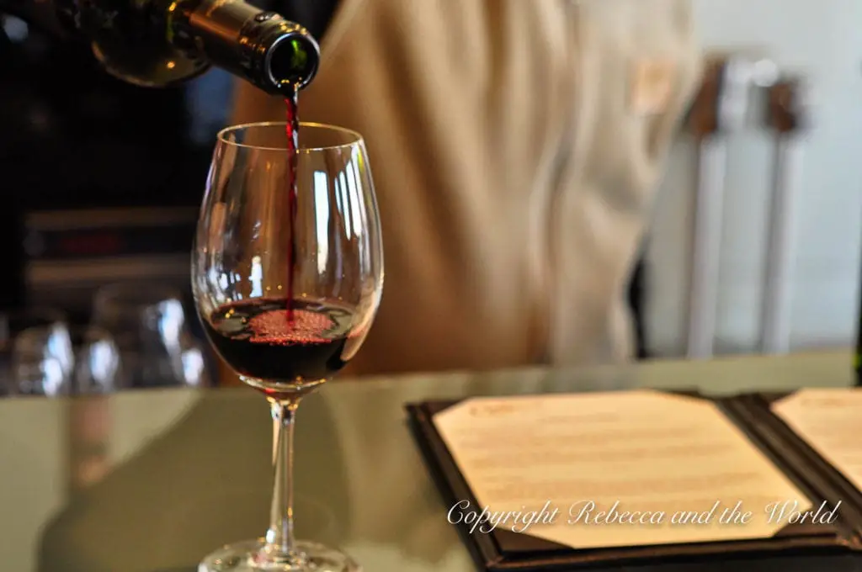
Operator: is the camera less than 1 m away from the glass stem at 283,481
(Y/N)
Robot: Y.
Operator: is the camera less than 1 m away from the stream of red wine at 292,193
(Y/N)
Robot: Y.
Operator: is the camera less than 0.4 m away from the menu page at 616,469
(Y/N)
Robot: N.
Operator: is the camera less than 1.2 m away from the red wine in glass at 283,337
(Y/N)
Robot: Y.
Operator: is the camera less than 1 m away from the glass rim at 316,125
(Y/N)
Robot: Y.
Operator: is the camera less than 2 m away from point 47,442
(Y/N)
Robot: Y.
